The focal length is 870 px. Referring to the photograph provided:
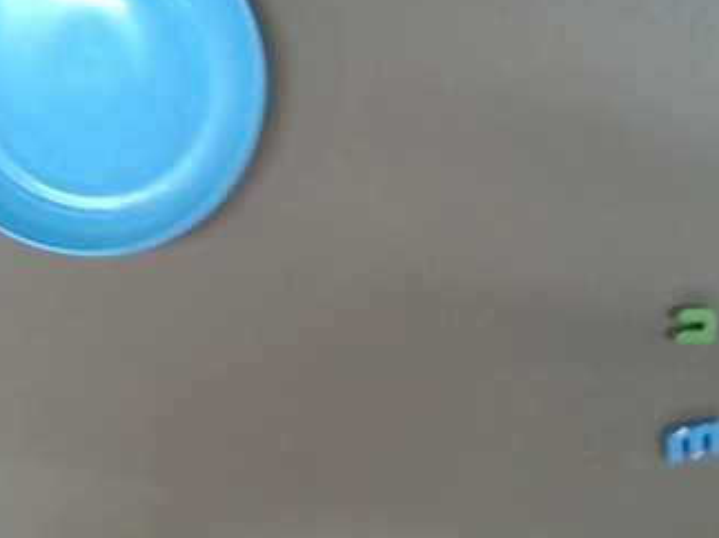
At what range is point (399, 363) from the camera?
0.549 meters

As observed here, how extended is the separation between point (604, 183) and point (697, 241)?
71 millimetres

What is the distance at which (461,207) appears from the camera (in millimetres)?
521

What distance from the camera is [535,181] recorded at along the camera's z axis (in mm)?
519

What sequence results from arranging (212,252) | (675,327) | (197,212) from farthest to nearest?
(675,327) > (212,252) > (197,212)

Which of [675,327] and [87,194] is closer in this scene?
[87,194]

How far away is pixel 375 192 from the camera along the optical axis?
0.515 meters

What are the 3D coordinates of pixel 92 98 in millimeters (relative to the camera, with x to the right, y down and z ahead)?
(-152, -97, 483)

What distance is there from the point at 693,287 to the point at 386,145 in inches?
8.35

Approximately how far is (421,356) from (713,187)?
0.662ft

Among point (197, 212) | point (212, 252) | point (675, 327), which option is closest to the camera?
point (197, 212)

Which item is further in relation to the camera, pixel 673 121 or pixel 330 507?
pixel 330 507

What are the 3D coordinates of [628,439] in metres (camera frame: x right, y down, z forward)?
(0.176, 0.112, 0.575)

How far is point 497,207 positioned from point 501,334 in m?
0.082

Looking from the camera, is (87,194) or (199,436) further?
(199,436)

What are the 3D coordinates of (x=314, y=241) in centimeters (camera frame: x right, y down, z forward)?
(-2.7, -1.7, 52.0)

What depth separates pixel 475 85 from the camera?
0.500 meters

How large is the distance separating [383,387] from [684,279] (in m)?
0.197

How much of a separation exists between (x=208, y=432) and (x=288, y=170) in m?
0.180

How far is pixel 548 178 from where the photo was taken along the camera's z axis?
519mm

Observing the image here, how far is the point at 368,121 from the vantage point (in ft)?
1.646

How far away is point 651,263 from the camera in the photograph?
0.539 meters

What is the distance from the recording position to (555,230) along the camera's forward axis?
1.735ft
